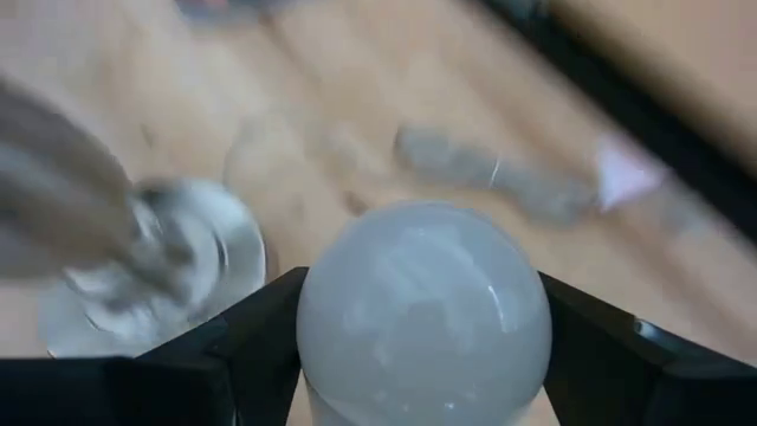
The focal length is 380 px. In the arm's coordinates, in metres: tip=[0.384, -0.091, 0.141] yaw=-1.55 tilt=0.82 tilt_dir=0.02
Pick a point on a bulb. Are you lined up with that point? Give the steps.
Bulb: at (425, 310)
Where the gripper would land if lowered vertically: (417, 279)
Error right in the picture ≈ -0.002 m
Error up in the picture ≈ -0.017 m
Picture right, in the arm's axes = (cos(yaw), sin(yaw)) = (cos(-1.55), sin(-1.55)) = (0.021, -1.000)
Picture up, in the arm's axes = (-sin(yaw), cos(yaw)) = (1.000, 0.021)
Move = error right · picture right + error up · picture up = -0.002 · (0.021, -1.000) + (-0.017) · (1.000, 0.021) = (-0.017, 0.002) m
Goal = tip + move = (0.384, -0.091) + (-0.017, 0.002) = (0.367, -0.089) m
Distance to move = √((-0.017)² + 0.002²) = 0.017 m
Lined up (within 0.02 m)? 0.017 < 0.02, so yes
